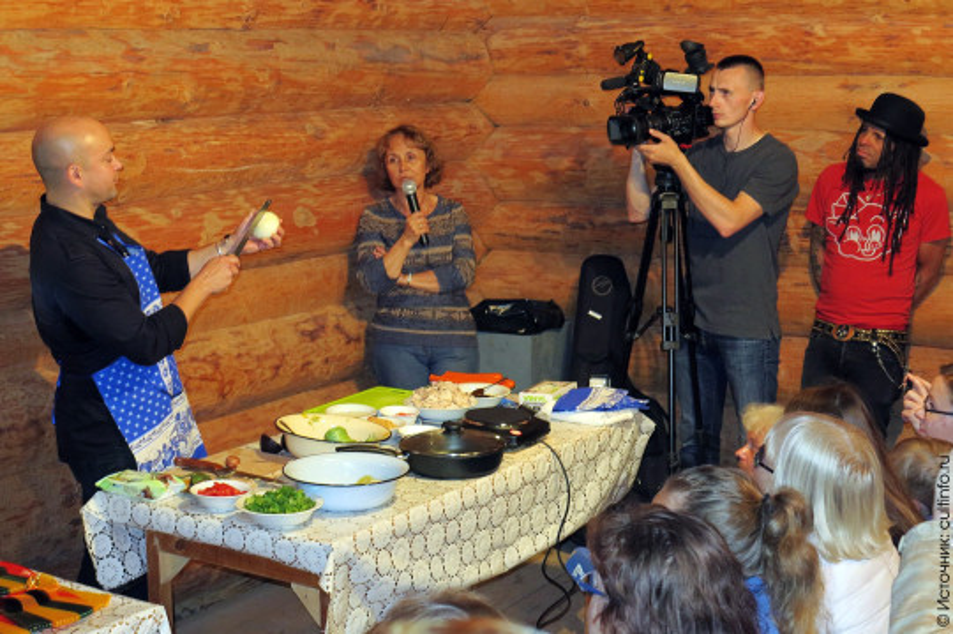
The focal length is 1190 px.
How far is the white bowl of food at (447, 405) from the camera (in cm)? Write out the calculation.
Edge pixels: (417, 411), (475, 398)
True span ≈ 19.0 cm
Span in pixels = √((475 − 417)² + (411 − 398)²) = 59 px
Distance = focal length × true span / span in pixels = 1190 × 19.0 / 59 = 383.2 cm
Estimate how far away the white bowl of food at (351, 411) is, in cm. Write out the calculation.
Edge pixels: (326, 408), (376, 413)
True span ≈ 16.0 cm
Span in pixels = √((376 − 326)² + (413 − 408)²) = 50 px
Distance = focal length × true span / span in pixels = 1190 × 16.0 / 50 = 380.8 cm
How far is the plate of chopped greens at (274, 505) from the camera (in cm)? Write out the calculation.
Edge pixels: (243, 516), (321, 501)
True span ≈ 19.1 cm
Span in pixels = √((321 − 243)² + (516 − 501)²) = 79 px
Distance = focal length × true span / span in pixels = 1190 × 19.1 / 79 = 287.7 cm
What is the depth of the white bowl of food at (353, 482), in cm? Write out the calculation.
Edge pixels: (282, 472), (408, 472)
True span ≈ 33.1 cm
Span in pixels = 408 − 282 = 126 px
Distance = focal length × true span / span in pixels = 1190 × 33.1 / 126 = 312.6 cm
